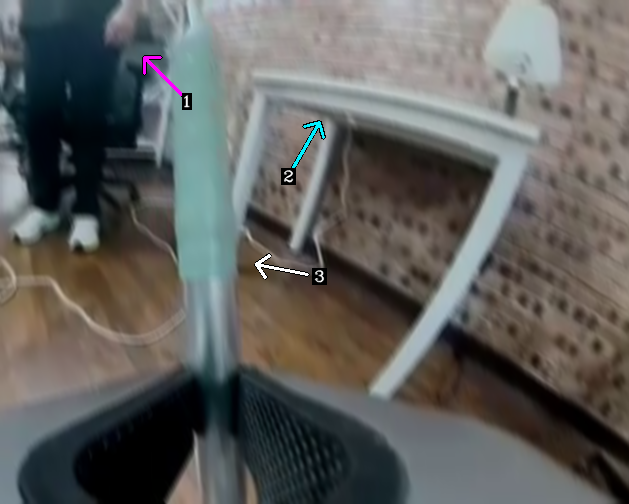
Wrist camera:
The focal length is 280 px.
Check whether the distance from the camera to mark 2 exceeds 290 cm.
no
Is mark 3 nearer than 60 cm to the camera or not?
no
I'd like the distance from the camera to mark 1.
Estimated at 116.2 cm.
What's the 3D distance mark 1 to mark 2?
Around 104.0 cm.
